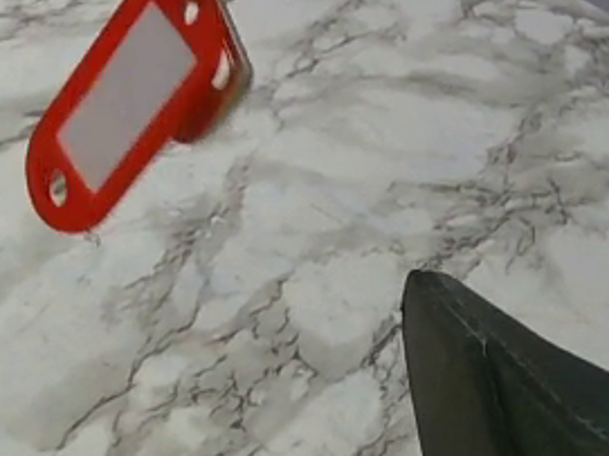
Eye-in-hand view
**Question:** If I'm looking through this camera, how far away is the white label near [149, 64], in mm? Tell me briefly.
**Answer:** The camera sees the white label near [149, 64] at a depth of 132 mm.

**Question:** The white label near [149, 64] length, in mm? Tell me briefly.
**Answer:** Physically, the white label near [149, 64] is about 27 mm in length.

